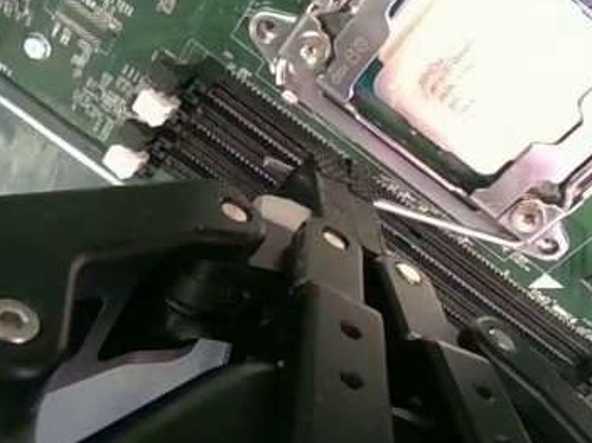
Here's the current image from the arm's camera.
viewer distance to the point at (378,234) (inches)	5
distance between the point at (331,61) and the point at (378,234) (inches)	2
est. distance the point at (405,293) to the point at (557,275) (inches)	3
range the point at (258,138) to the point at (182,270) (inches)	3
